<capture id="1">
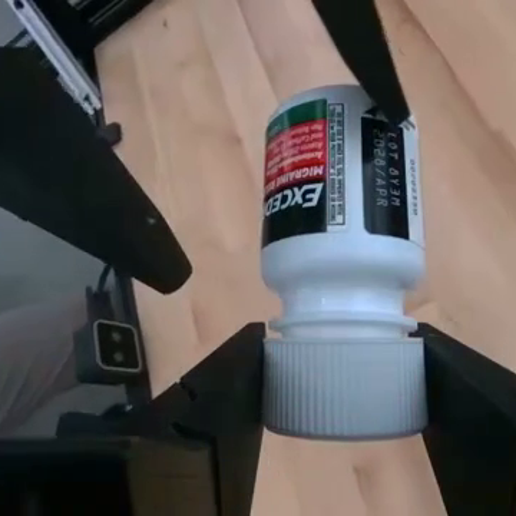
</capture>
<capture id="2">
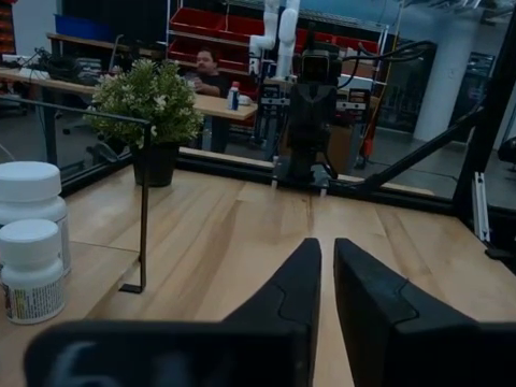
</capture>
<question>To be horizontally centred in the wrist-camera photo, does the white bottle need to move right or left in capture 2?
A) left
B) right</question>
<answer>B) right</answer>
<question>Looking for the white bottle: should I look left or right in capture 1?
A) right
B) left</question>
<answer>A) right</answer>
